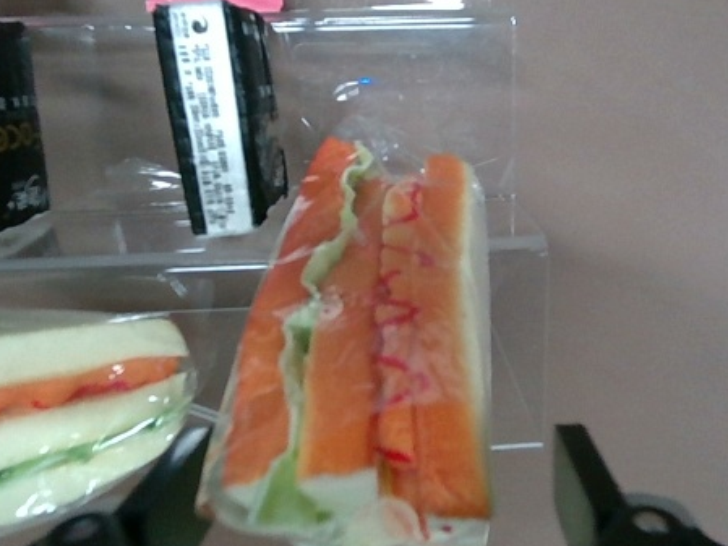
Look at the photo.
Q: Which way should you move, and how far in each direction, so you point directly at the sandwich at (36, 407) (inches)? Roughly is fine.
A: 4 inches left, 0 inches up
